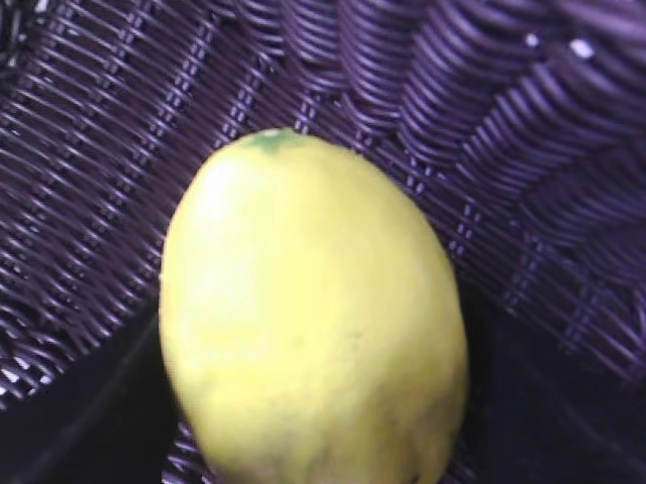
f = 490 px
Is the lemon at column 313, row 323 at less than 4 centimeters from the camera? Return a boolean.
False
Tell me whether the spot at column 526, row 221 is closer to the camera than the spot at column 421, row 310. Return a boolean.
False
Guess how far the spot at column 451, row 169 is from the lens. Use cm.
13.5 centimeters
Tell which is farther away: the spot at column 477, row 235 or the spot at column 16, row 222.
The spot at column 16, row 222
Kindly provide the distance between the spot at column 421, row 310 and the lemon at column 313, row 323. Use cm.
2.0 centimeters
